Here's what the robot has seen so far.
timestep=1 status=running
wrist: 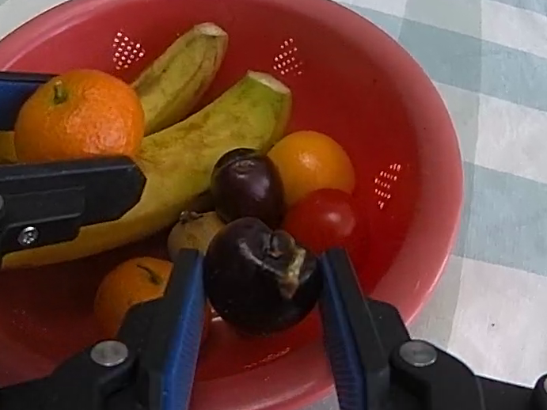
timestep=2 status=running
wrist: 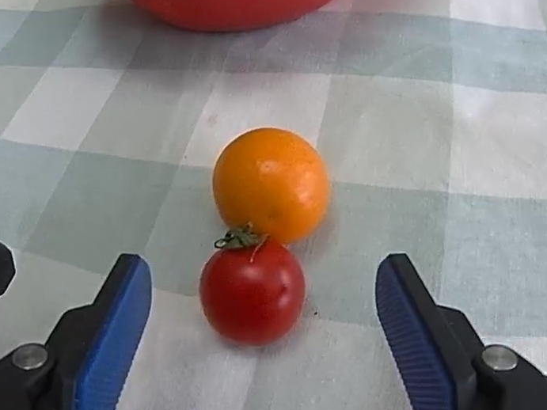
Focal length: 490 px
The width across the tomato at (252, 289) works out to 3.1 centimetres.
